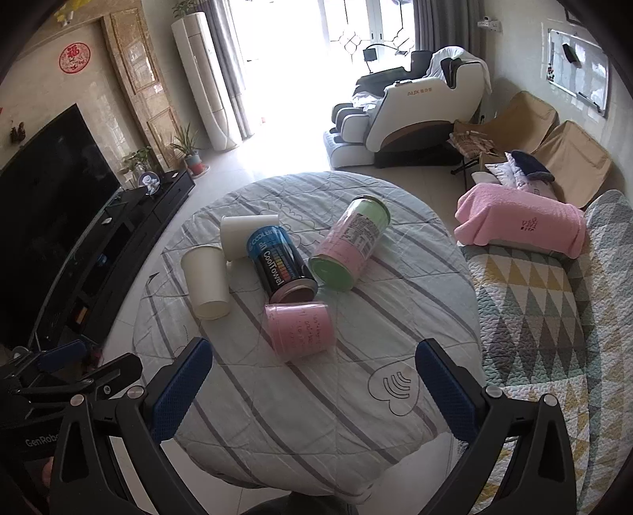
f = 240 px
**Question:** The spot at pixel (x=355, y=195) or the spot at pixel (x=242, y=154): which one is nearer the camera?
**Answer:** spot at pixel (x=355, y=195)

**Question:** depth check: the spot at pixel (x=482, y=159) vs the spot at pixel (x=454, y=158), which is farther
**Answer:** spot at pixel (x=454, y=158)

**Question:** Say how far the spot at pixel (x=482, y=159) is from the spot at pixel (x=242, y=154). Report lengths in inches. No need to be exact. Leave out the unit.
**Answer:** 85

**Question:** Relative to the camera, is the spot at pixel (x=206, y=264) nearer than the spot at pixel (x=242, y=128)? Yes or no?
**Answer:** Yes.

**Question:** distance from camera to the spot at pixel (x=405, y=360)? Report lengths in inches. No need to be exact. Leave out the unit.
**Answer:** 10

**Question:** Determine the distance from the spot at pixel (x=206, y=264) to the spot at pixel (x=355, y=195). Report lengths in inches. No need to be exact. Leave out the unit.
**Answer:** 11

